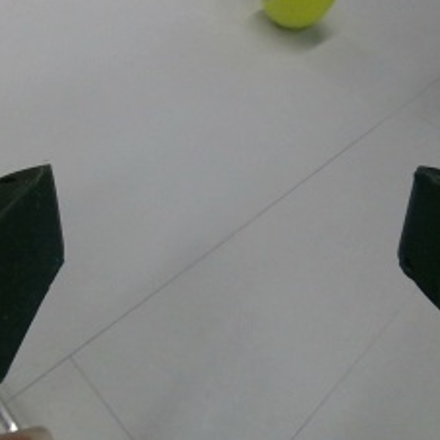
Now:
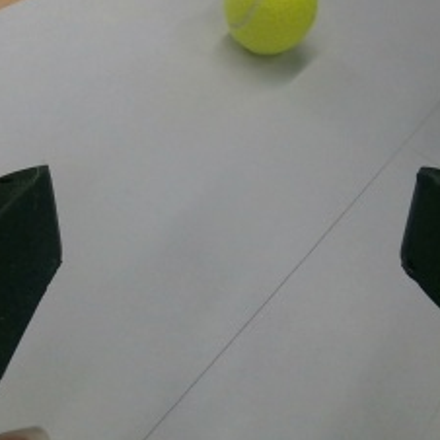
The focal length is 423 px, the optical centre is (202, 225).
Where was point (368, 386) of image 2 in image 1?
[360, 267]
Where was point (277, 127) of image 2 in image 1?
[297, 81]
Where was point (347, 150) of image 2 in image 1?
[355, 105]
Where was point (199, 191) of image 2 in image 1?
[229, 118]
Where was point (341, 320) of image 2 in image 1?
[341, 219]
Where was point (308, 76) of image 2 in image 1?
[325, 49]
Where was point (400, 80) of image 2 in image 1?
[403, 61]
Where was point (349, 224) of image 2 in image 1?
[352, 156]
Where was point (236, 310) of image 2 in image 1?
[254, 202]
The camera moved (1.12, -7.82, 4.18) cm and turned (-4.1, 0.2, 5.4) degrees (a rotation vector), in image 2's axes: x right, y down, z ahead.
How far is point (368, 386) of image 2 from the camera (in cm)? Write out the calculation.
In image 1: (360, 267)
Lens distortion: small
Without the rotation = (360, 267) rotated by (4.1, -0.2, -5.4) degrees = (360, 222)
Shift in y = 222 - 386 = -164 px
Pixels from centre = 222 - 225 = -3 px
Depth = (focal length * move down - pixels from centre * move ahead) / shift = (423 * (-7.82) - (-3) * 4.18) / (-164) = (-3307.86 - (-12.54)) / (-164) = -3295.32 / (-164) = 20.1 cm
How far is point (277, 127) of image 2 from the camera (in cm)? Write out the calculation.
In image 1: (297, 81)
Lens distortion: small
Without the rotation = (297, 81) rotated by (4.1, -0.2, -5.4) degrees = (282, 38)
Shift in y = 38 - 127 = -89 px
Pixels from centre = 38 - 225 = -187 px
Depth = (focal length * move down - pixels from centre * move ahead) / shift = (423 * (-7.82) - (-187) * 4.18) / (-89) = (-3307.86 - (-781.66)) / (-89) = -2526.2 / (-89) = 28.4 cm
